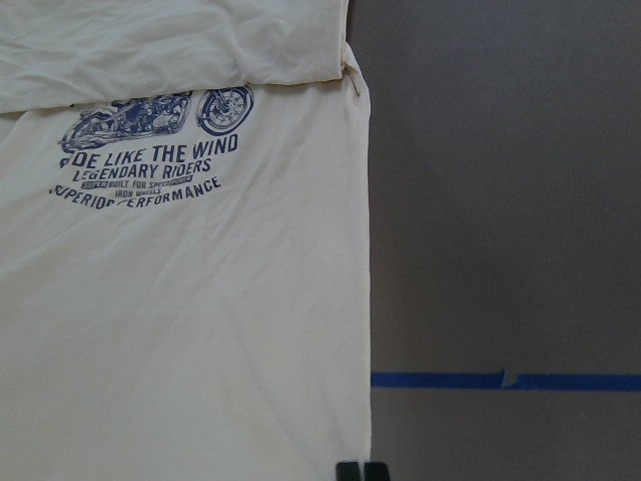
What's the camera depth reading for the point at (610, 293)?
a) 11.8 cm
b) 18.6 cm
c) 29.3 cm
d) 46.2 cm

c

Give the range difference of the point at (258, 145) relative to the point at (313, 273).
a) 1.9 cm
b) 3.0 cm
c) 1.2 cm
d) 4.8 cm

d

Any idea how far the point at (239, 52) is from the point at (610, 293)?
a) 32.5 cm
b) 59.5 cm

a

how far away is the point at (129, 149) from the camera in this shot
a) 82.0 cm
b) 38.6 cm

b

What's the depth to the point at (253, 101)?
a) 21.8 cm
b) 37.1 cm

b

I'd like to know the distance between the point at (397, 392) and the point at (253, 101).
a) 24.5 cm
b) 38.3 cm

a

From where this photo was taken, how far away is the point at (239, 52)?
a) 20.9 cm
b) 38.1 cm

b

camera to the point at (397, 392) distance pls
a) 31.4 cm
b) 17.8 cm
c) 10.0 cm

a

